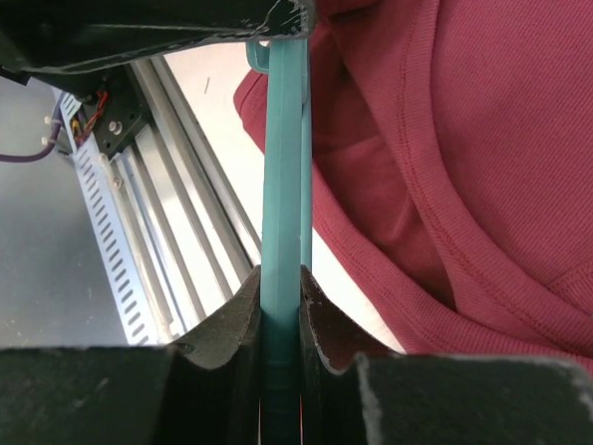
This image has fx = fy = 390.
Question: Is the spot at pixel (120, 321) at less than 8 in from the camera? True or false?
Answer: False

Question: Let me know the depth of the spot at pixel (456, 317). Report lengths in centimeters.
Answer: Roughly 17.9 cm.

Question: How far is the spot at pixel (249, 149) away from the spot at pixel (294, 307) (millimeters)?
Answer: 210 mm

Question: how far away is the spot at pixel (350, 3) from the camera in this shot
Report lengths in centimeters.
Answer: It's about 22.2 cm away.

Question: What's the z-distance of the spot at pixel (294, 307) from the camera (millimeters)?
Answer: Depth: 100 mm.

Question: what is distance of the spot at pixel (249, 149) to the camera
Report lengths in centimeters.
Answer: About 29.3 cm from the camera.

